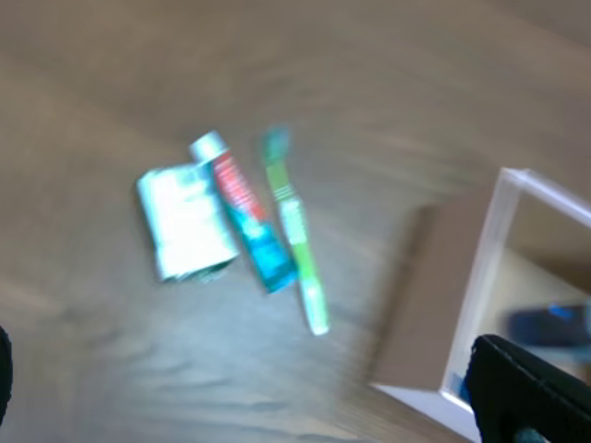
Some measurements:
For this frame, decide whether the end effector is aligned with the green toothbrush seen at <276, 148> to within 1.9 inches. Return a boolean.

false

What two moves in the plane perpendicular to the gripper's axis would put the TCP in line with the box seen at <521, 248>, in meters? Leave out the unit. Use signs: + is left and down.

[-0.268, 0.178]

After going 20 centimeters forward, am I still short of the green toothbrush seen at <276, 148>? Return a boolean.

true

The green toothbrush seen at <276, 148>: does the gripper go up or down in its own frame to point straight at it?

down

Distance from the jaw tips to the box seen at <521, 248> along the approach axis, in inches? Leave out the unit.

12.0

